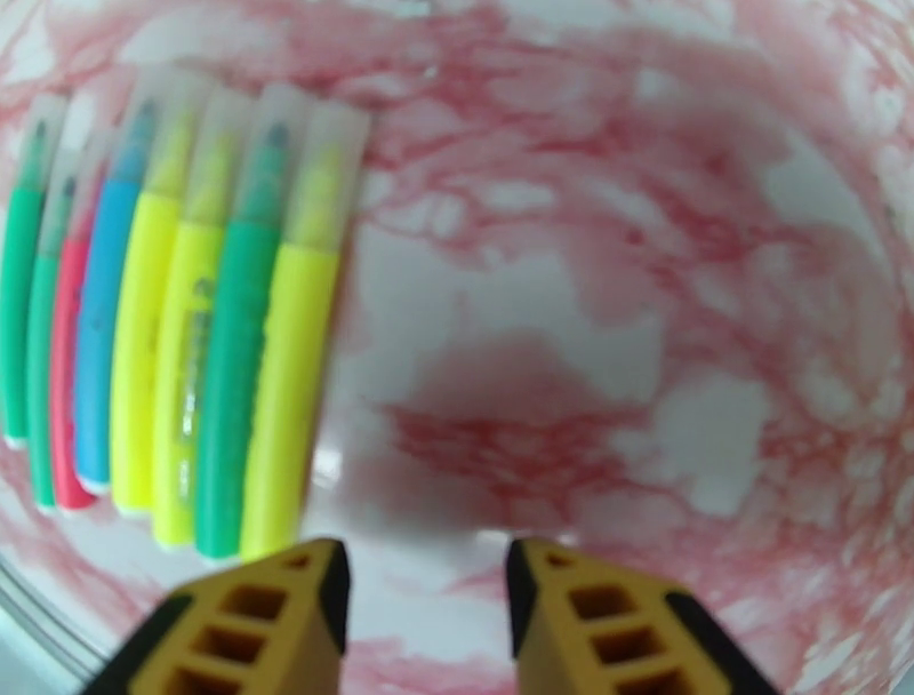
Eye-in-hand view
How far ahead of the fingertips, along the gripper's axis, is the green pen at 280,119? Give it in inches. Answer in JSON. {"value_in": 2.7}
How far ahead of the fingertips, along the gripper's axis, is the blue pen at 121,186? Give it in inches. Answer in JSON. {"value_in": 2.3}
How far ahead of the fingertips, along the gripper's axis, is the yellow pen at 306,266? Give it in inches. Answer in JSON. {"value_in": 1.7}
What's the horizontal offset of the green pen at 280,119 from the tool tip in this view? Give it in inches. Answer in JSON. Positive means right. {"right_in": -1.7}
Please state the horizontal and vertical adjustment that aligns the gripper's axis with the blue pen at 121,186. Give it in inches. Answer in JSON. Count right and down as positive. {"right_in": -3.5, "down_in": -2.8}
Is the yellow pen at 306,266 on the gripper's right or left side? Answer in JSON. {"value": "left"}
